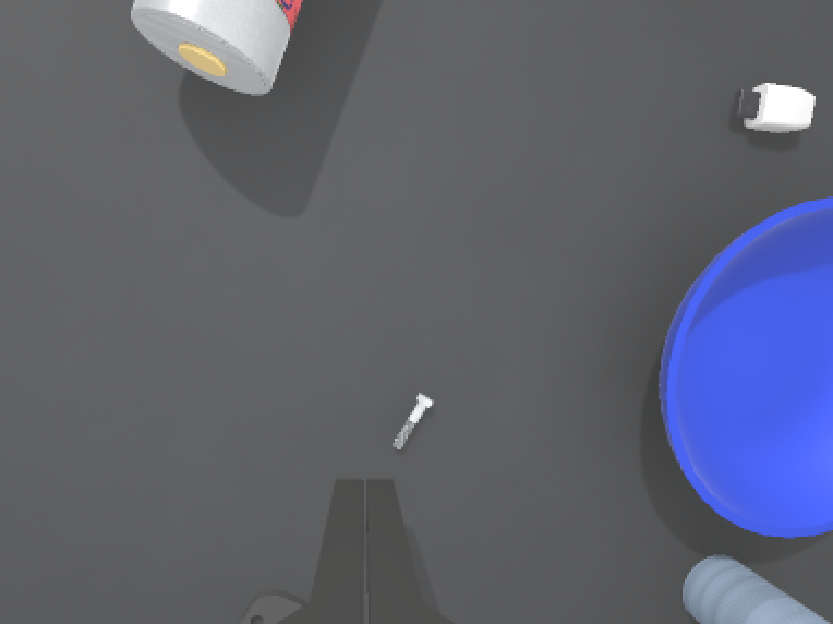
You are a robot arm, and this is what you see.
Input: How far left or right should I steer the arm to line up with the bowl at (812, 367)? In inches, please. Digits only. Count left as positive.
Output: -6.1
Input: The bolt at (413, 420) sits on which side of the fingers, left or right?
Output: right
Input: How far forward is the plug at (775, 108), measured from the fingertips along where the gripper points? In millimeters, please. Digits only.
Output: 42
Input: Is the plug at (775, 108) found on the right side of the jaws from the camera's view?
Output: yes
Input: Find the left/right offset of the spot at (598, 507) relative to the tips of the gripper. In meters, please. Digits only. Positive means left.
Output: -0.080
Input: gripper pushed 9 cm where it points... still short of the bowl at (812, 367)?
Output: no
